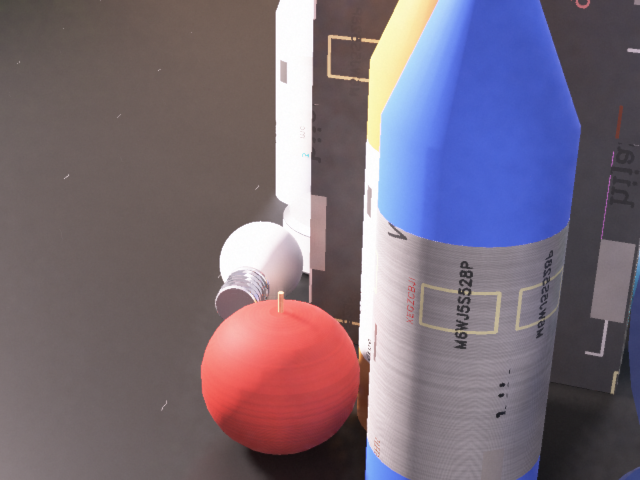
| the bulb at column 257, row 266 depth estimate | 63.1 cm |
| estimated depth of point column 374, row 99 | 48.2 cm |
| distance from the bulb at column 257, row 266 to point column 451, row 368 | 23.0 cm |
| farther of point column 56, row 5 and point column 437, row 222 | point column 56, row 5 |
| point column 253, row 153 depth beyond point column 175, row 315 | 25.3 cm |
| true distance point column 437, row 222 to point column 253, row 153 | 52.3 cm |
| point column 451, row 368 distance to camera | 42.1 cm |
